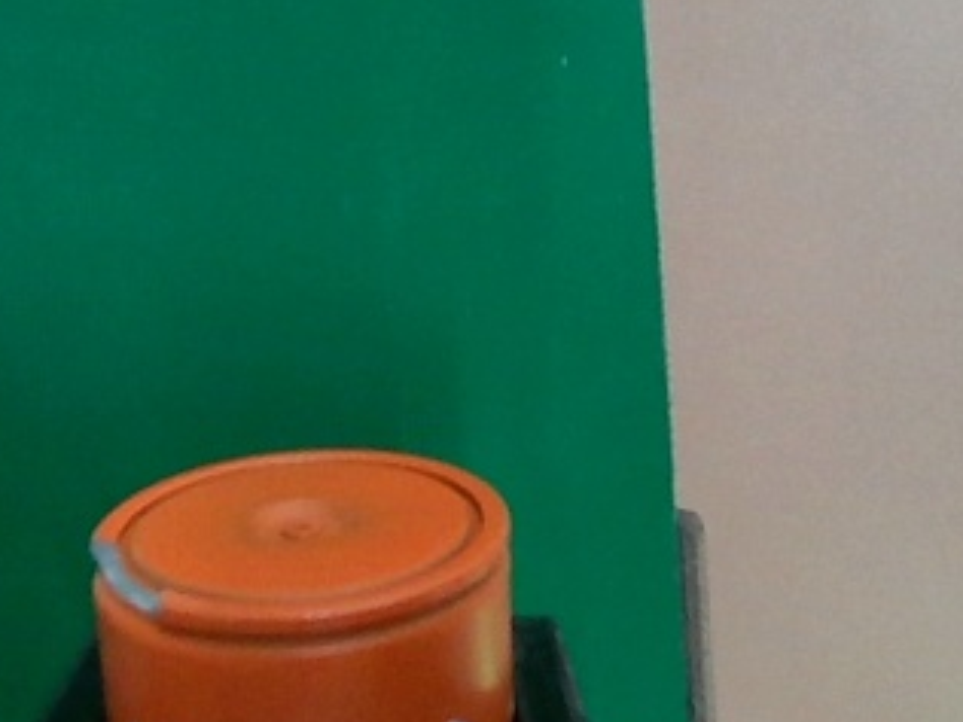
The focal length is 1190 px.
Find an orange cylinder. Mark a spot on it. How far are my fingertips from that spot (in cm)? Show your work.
Where the fingertips would meet: at (328, 678), depth ~ 16.4 cm
Orange cylinder: at (306, 693), depth ~ 10.7 cm
Forward = object depth - fingertip depth = 10.7 - 16.4 = -5.7 cm
Right of the fingertips ~ 0.2 cm
Down from the fingertips ~ -2.1 cm
Total distance = sqrt(forward**2 + right**2 + down**2) = sqrt((-5.7)**2 + 0.2**2 + (-2.1)**2) = 6.1 cm
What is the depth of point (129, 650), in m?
0.113
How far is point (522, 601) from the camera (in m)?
0.193
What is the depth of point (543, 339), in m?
0.197
